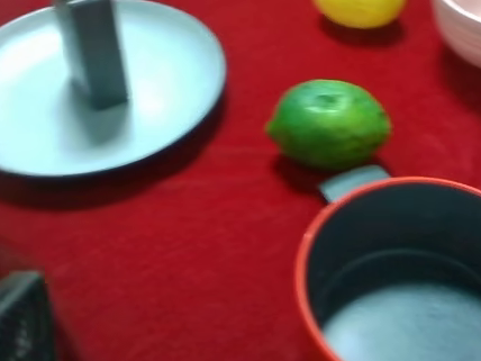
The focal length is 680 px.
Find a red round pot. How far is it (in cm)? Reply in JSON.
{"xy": [430, 301], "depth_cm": 42.5}
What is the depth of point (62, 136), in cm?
52.8
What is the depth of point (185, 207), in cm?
48.6
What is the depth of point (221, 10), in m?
0.660
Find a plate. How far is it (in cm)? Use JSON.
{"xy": [161, 110], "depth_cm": 54.7}
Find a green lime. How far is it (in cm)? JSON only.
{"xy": [329, 123], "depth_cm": 47.4}
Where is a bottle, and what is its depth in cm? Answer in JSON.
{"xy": [89, 27], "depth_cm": 48.9}
